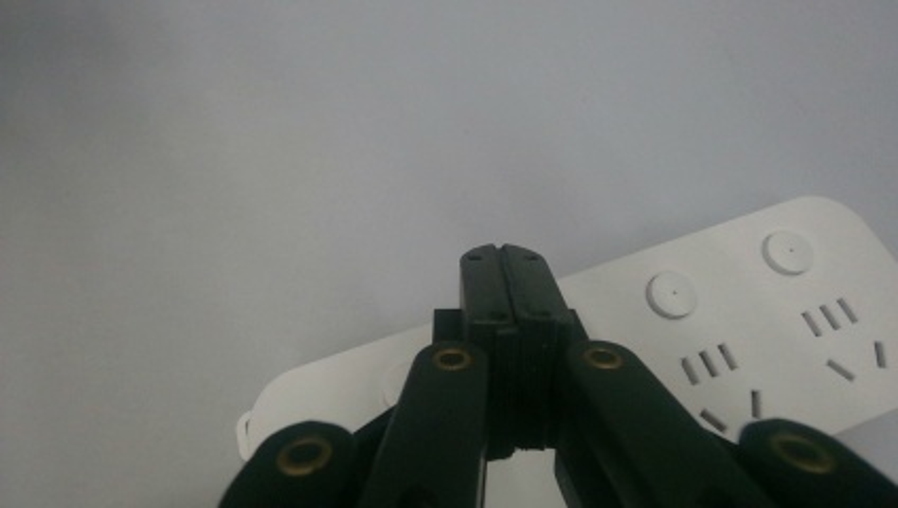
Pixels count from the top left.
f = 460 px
Looking at the picture, what's the actual width of the round button near (672, 297)? Answer: 1.4 centimetres.
